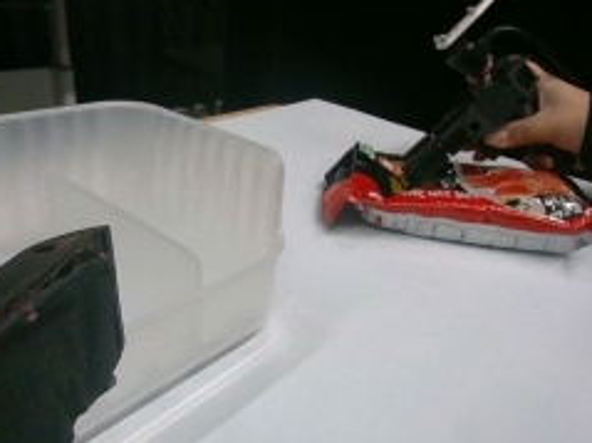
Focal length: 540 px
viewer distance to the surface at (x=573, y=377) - 11 in
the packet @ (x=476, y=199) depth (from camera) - 16 in
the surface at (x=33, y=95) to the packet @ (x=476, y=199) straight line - 67 in
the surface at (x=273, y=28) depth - 60 in
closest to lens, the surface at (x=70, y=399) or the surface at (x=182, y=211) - the surface at (x=70, y=399)
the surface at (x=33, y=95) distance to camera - 69 in
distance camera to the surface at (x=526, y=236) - 15 in
